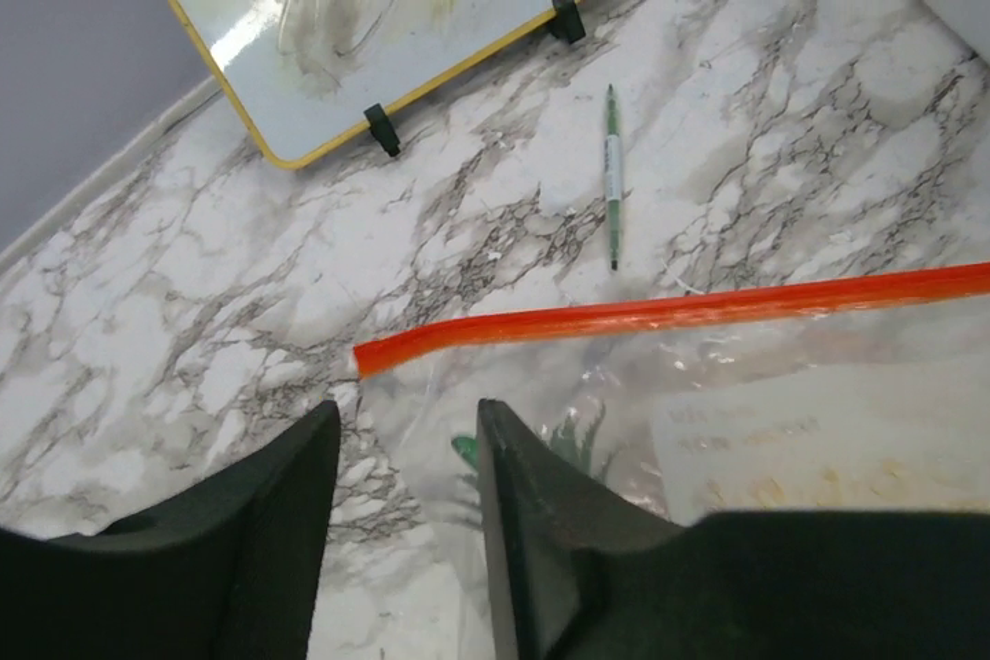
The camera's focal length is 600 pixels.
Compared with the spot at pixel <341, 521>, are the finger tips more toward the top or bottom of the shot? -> top
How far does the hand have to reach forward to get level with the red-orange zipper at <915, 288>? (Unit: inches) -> approximately 4.9 inches
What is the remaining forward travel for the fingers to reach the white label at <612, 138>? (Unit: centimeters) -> approximately 25.3 centimeters
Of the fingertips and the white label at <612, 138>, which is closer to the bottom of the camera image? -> the fingertips
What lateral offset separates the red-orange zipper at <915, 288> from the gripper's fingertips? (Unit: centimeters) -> 24.7 centimeters to the right
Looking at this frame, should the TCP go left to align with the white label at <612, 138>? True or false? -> false
